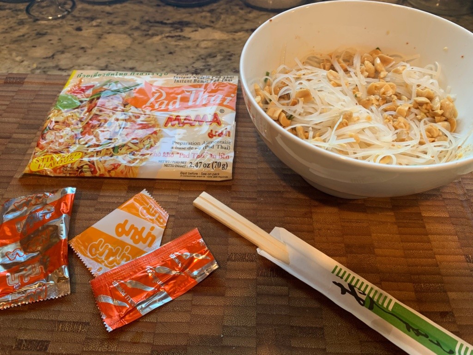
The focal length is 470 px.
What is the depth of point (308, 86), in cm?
37.6
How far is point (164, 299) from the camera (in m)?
0.312
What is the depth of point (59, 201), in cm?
35.4
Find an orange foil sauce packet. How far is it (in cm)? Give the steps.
Location: (152, 279)
Edge pixels: (99, 309), (208, 248)
Size in pixels = sqrt((208 - 99)^2 + (309 - 248)^2) = 125 px
Real size: about 8.5 cm
Distance = focal length * real size / size in pixels = 470 * 8.5 / 125 = 32.0 cm
